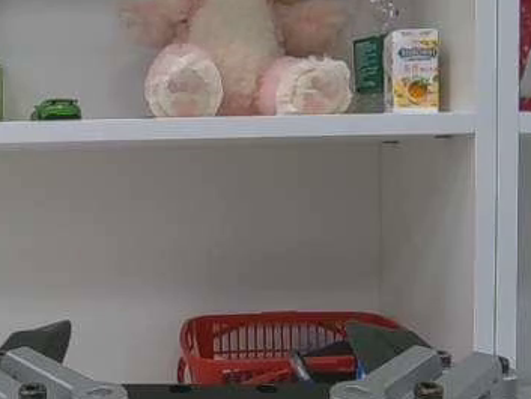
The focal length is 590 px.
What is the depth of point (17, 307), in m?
0.743
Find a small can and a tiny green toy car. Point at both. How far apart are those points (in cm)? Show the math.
Small can: pixel (409, 51), depth ≈ 53.4 cm
Tiny green toy car: pixel (54, 109), depth ≈ 53.0 cm
Offset in the image plane ≈ 32.5 cm
Depth offset = 53.4 - 53.0 = 0.4 cm
Total distance = √(offset in the image plane² + depth offset²) = √(32.5² + 0.4²) = 32.5 cm
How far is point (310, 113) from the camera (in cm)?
54.1
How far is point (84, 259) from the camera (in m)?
0.740
